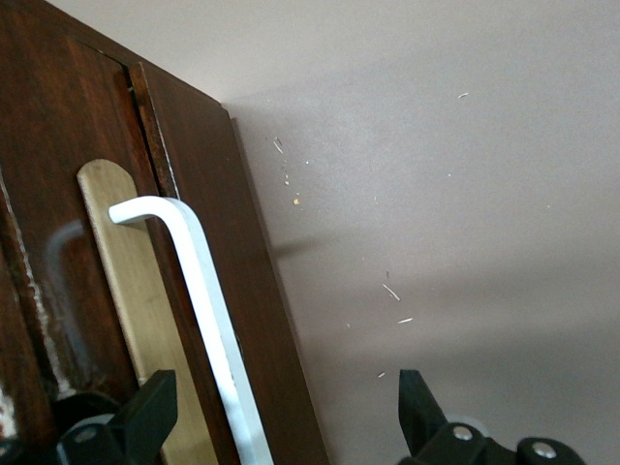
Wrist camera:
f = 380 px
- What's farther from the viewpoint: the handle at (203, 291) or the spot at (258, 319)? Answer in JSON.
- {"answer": "spot at (258, 319)"}
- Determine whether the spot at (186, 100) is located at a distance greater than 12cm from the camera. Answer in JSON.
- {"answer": true}
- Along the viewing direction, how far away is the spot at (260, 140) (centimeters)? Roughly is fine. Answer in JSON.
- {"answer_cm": 30}
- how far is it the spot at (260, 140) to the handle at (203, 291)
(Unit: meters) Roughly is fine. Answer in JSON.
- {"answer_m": 0.18}
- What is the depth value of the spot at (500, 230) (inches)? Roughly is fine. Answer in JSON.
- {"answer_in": 10}
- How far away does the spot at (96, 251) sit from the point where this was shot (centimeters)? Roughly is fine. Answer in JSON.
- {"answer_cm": 14}
